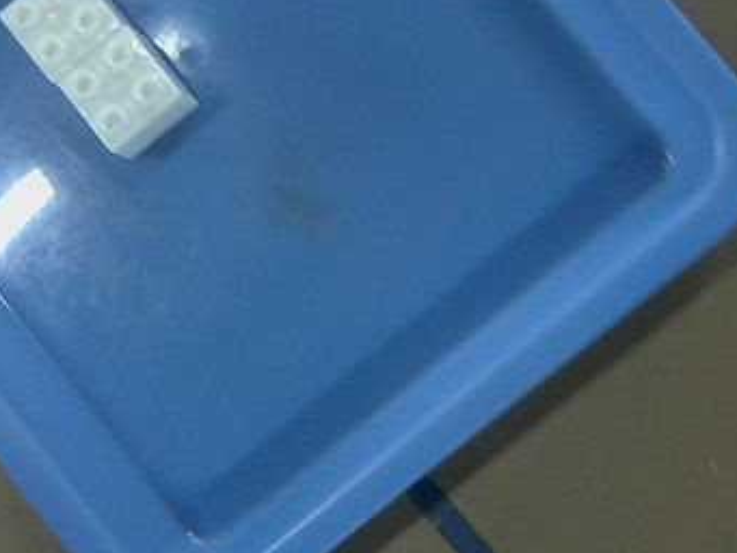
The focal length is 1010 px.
### How far away does the surface at (x=366, y=370) sit from the point where this was shot, in centimeters? Return JSON.
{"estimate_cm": 35.3}

### Estimate the camera's range to the surface at (x=504, y=407). (in centimeters) Return JSON.
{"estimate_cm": 31.8}

### how far away is the surface at (x=504, y=48) from the camera in this shot
(in centimeters) Return JSON.
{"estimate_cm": 34.6}

### If I'm looking through this camera, how far away is the surface at (x=735, y=307), in centimeters? Return JSON.
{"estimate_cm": 33.6}

